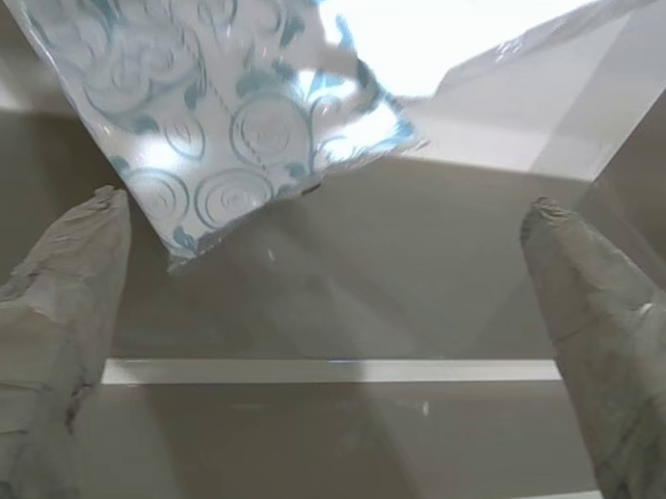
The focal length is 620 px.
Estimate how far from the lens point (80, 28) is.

7.6 inches

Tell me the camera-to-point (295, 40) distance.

8.1 inches

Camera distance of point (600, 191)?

16.8 inches

